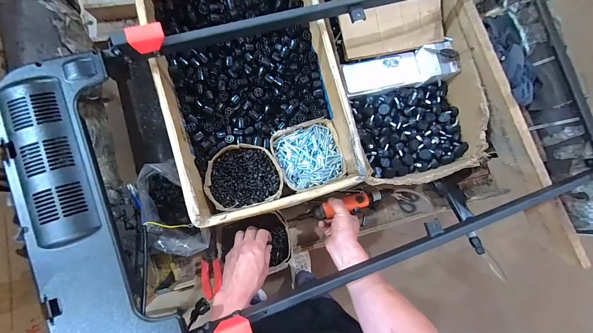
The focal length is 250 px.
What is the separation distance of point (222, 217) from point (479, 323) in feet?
4.65

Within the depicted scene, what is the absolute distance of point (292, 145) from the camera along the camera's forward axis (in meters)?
0.61

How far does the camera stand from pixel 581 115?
57.2 cm

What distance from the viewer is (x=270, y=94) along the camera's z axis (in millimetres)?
616

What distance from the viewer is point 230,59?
1.925 feet

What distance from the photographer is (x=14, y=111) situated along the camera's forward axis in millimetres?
374

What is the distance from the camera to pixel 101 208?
1.249 feet

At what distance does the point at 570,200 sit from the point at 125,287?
95.4 cm

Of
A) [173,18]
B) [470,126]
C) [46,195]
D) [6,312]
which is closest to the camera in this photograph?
[46,195]

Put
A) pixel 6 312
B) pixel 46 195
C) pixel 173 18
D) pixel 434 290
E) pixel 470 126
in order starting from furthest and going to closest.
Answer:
pixel 434 290 → pixel 470 126 → pixel 173 18 → pixel 6 312 → pixel 46 195

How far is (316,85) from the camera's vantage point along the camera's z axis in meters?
0.62

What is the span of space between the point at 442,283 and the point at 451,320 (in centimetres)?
17.3

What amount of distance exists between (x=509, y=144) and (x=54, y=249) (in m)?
0.95

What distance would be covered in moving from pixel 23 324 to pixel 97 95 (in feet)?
1.39

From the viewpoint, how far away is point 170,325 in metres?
0.38

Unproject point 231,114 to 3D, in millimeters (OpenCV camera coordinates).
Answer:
(-153, -122, 598)

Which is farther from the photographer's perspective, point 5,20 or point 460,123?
point 460,123

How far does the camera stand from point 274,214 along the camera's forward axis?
62.1cm

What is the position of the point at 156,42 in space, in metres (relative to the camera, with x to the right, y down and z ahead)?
(-0.229, -0.203, 0.416)

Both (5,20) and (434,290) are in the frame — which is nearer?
(5,20)

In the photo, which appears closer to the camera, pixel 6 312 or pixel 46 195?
pixel 46 195

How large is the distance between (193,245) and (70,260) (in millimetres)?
227

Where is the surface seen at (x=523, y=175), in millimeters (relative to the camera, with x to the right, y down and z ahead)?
(558, 22, 624)
